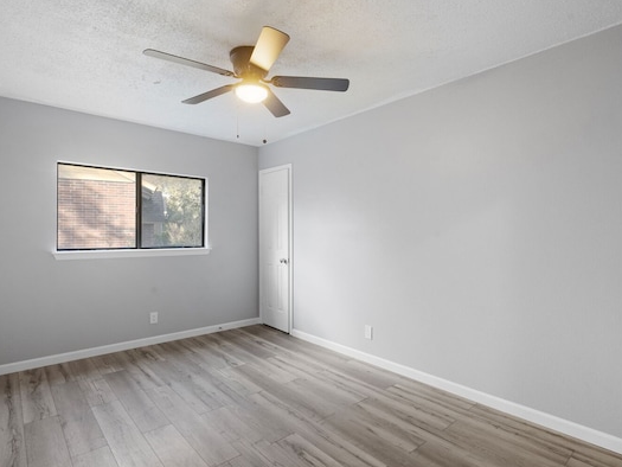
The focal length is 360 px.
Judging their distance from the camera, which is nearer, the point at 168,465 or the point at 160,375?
the point at 168,465

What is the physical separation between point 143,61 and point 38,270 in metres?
2.35

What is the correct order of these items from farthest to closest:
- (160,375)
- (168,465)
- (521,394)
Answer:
(160,375), (521,394), (168,465)

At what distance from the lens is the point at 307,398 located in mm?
2890

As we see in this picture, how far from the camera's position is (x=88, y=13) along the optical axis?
2.08 metres

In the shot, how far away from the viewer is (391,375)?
10.9 feet

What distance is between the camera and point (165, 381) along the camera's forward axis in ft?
10.6

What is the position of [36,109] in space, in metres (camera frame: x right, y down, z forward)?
(-2.66, -1.20, 3.49)

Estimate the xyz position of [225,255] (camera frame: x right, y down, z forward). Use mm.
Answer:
(-1158, 299, 4848)

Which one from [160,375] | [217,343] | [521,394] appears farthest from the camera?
[217,343]

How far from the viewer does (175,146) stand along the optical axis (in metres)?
4.40

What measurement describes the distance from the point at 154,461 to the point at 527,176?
121 inches

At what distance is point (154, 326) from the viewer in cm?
424

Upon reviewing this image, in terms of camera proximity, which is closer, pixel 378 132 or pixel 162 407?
pixel 162 407

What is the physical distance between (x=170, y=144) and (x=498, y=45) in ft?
11.7

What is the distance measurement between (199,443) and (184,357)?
164 centimetres

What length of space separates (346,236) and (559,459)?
247cm

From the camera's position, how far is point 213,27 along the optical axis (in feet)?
7.24

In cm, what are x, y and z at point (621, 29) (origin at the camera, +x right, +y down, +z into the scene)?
(188, -124, 213)

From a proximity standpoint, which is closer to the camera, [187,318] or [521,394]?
[521,394]

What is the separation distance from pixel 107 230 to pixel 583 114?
443 centimetres

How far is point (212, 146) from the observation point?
15.5 ft

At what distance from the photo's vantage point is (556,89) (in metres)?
2.38
